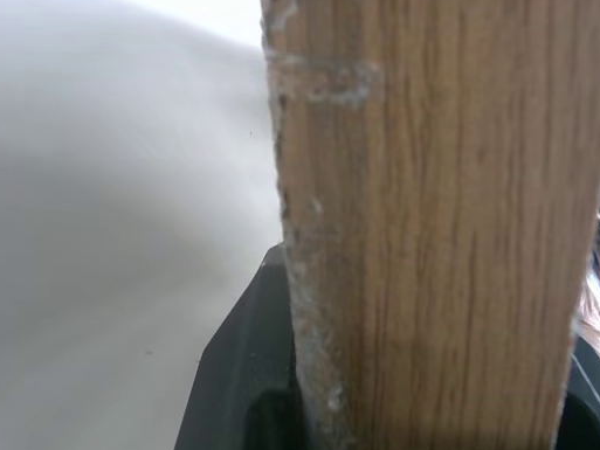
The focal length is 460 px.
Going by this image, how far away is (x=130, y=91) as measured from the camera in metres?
0.170

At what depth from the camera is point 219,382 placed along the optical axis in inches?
2.48

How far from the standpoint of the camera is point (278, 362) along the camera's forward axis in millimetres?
64

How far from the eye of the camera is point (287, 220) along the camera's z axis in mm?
59

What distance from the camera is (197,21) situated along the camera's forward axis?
203 mm
